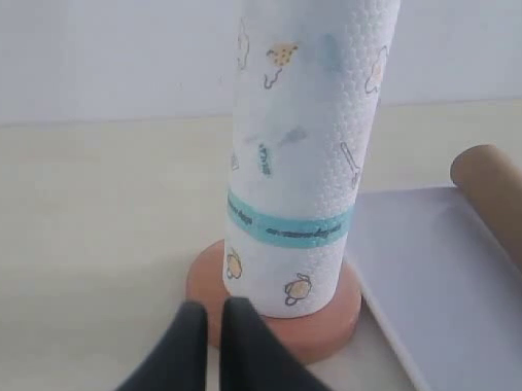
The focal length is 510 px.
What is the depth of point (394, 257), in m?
0.439
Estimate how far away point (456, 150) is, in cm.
61.3
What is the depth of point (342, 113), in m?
0.245
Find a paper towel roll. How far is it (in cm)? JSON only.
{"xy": [305, 155], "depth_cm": 25.9}
